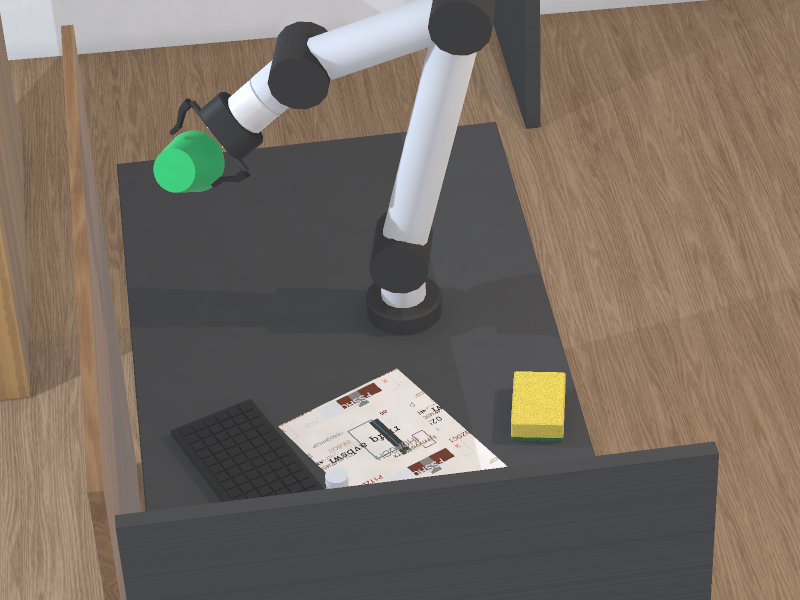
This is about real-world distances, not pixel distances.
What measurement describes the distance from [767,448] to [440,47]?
1.398 m

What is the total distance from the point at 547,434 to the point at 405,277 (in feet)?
1.097

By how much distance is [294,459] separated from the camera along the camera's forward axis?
347.5 cm

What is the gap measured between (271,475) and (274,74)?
56.5cm

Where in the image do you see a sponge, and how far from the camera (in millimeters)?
(538, 406), 3517 millimeters

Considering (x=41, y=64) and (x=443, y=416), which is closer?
(x=443, y=416)

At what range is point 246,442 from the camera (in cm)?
350.7

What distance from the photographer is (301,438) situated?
11.595ft

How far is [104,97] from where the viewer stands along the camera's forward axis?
17.903ft

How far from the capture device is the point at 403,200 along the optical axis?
11.746 feet

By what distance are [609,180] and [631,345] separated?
0.537 m

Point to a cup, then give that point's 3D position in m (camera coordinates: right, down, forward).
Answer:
(189, 163), at (-0.303, -0.197, 3.556)

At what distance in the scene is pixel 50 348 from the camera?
4785 millimetres

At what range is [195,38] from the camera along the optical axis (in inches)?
220.54

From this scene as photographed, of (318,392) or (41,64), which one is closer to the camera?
(318,392)

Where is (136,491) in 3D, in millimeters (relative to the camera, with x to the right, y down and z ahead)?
(-463, 336, 4331)

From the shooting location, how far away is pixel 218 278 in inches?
150.84

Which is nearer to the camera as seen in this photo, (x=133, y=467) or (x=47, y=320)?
(x=133, y=467)

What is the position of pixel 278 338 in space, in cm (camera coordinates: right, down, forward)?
(-18.3, 5.8, 371.2)
